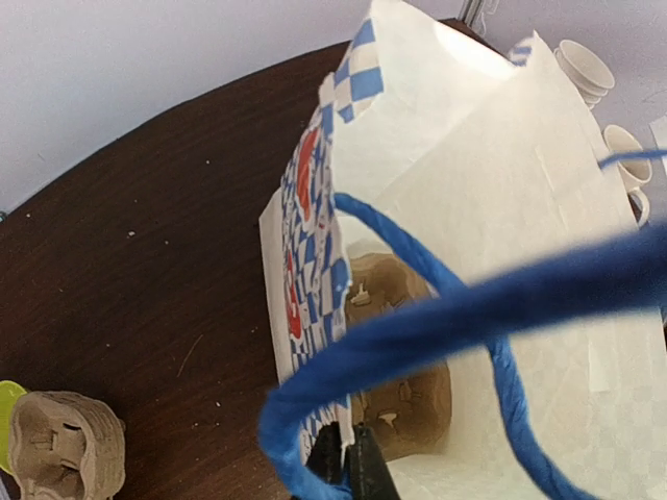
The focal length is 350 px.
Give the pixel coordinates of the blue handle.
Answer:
[469,309]

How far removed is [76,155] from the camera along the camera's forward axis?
41.9 cm

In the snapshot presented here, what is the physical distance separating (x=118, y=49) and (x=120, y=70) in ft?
0.110

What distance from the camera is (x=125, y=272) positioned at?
0.373m

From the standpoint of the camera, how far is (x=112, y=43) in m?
0.323

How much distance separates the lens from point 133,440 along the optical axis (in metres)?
0.307

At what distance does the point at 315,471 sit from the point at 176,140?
1.624 feet

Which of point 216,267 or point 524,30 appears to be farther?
point 524,30

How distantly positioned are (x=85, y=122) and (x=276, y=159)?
301 mm

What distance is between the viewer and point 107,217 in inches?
15.57

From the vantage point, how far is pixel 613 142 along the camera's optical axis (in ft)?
1.200

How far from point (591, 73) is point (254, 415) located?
562 millimetres

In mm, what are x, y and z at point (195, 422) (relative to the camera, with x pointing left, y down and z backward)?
(158, 173, -325)

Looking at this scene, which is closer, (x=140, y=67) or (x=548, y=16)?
(x=140, y=67)

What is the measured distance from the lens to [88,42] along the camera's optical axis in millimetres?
299

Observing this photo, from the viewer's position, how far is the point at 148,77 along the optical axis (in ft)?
1.318

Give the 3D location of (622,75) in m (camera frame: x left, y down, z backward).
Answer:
(-0.507, -0.336, -0.434)
